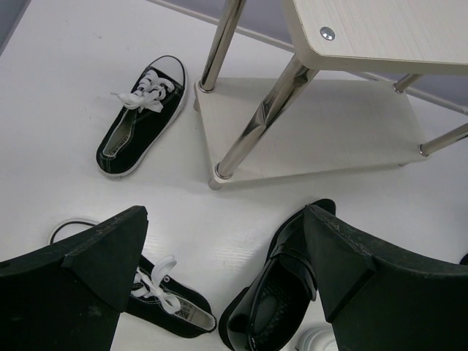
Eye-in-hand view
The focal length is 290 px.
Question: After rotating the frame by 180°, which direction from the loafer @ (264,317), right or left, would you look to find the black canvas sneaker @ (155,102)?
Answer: Right

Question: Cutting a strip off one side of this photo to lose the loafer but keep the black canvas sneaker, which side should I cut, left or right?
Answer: Right

